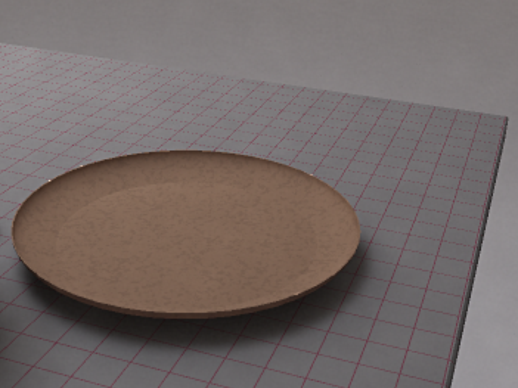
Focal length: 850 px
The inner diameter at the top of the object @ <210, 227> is 0.252 meters.
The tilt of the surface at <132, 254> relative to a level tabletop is 0°.
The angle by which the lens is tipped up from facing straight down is 64°.
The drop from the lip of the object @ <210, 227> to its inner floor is 0.017 meters.
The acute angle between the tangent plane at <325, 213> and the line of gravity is 68°.
